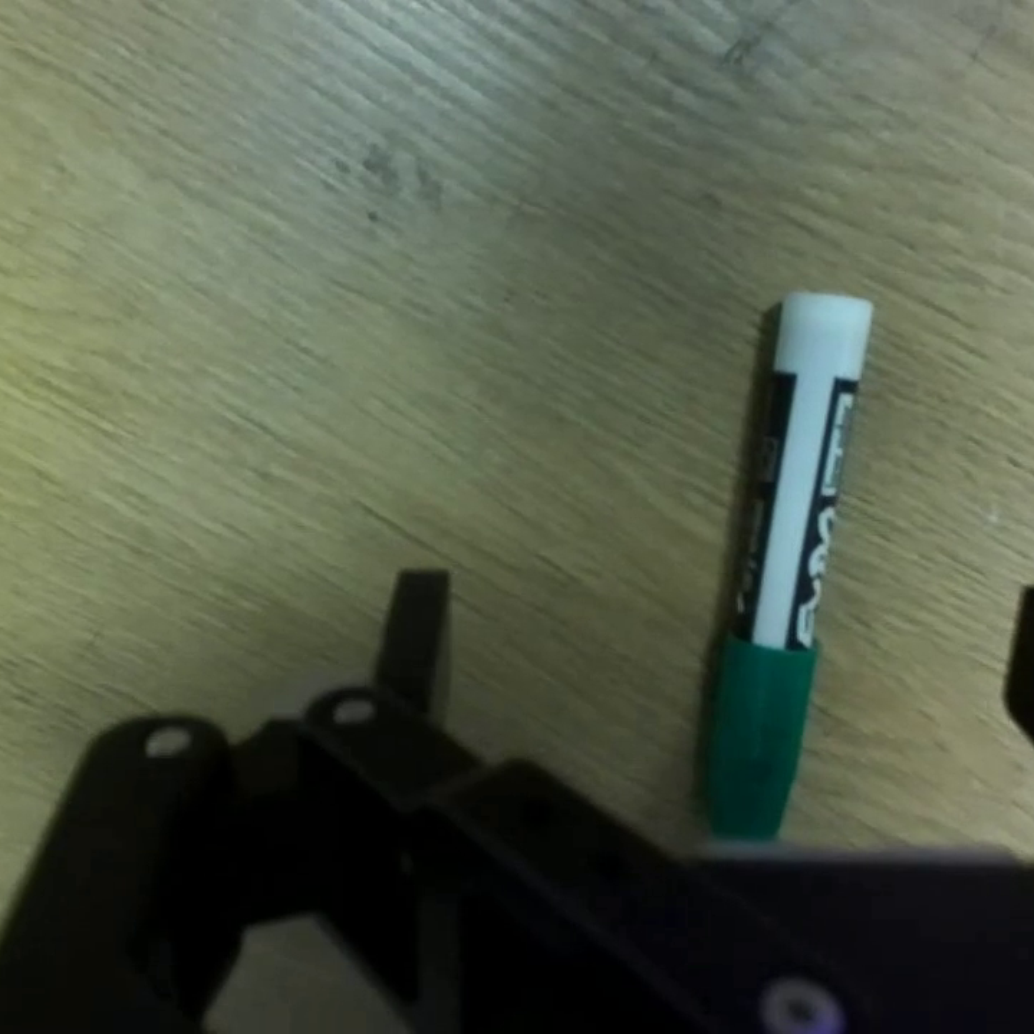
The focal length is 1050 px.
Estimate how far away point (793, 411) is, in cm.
22.8
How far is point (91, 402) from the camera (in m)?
0.231
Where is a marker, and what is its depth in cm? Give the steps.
Pixel: (769, 651)
Endpoints: (744, 560), (824, 573)
Apparent size = sqrt((824 - 744)^2 + (573 - 560)^2) = 81 px
Physical size ≈ 1.8 cm
Distance from the camera = focal length * physical size / apparent size = 1050 * 1.8 / 81 = 23.3 cm
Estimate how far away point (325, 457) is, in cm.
23.7
